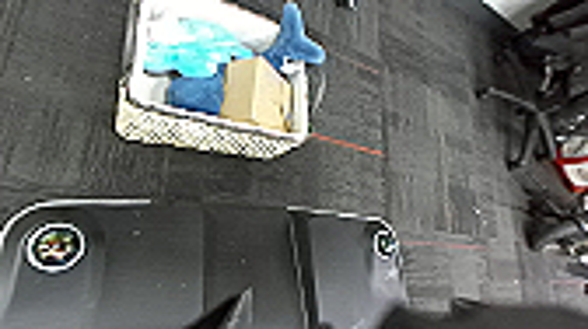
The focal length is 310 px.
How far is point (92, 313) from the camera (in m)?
0.365
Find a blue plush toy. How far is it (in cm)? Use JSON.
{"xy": [292, 40], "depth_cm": 72.8}
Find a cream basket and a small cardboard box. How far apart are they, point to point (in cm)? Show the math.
Cream basket: pixel (204, 134), depth ≈ 66.1 cm
Small cardboard box: pixel (257, 92), depth ≈ 63.3 cm
Difference across the image ≈ 14.0 cm
Depth difference = 66.1 − 63.3 = 2.8 cm
Distance = √(difference across the image² + depth difference²) = √(14.0² + 2.8²) = 14.3 cm
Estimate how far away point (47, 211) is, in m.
0.368
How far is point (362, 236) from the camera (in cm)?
61.6
